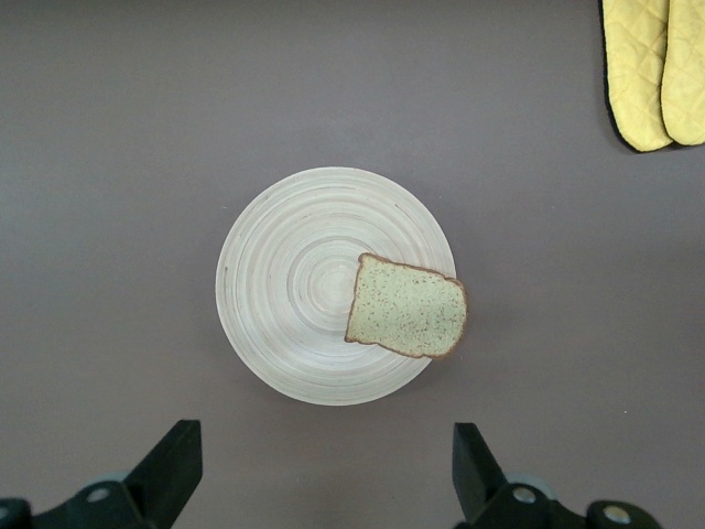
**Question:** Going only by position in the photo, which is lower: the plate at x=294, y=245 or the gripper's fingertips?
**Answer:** the gripper's fingertips

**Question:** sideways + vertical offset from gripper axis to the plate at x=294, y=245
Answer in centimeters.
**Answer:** left: 6.9; up: 5.9

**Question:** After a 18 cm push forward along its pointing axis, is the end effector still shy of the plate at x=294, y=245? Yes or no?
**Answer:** yes

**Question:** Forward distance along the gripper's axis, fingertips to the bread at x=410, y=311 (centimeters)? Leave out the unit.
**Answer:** 35.7

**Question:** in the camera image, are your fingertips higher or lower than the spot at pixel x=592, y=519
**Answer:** higher

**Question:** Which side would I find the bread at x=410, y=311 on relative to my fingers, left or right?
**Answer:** right

